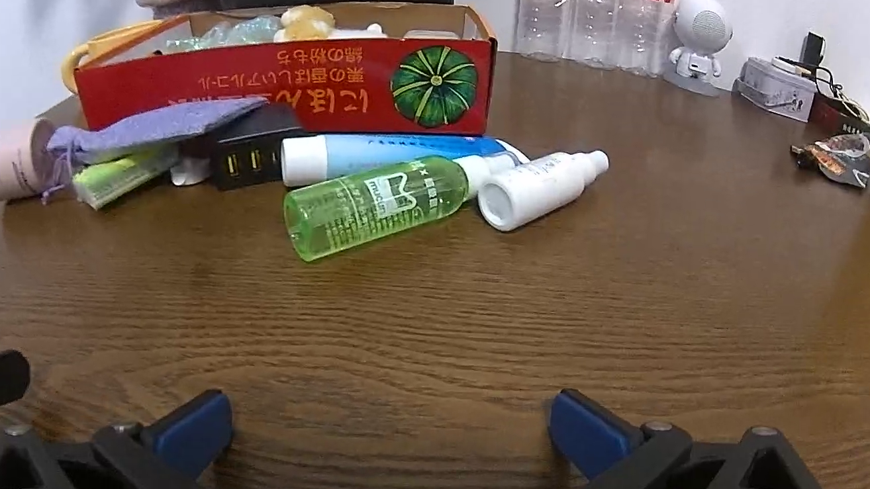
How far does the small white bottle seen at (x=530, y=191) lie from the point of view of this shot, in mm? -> 230 millimetres
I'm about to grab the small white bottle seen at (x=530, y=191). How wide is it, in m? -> 0.026 metres
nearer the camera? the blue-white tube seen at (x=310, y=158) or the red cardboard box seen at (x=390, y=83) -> The blue-white tube
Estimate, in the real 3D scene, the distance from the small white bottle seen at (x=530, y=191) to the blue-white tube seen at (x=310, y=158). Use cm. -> 11.7 centimetres
